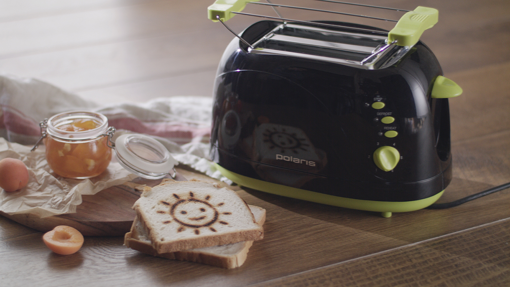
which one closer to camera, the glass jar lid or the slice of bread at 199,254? The slice of bread.
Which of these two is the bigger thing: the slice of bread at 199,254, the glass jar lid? The slice of bread.
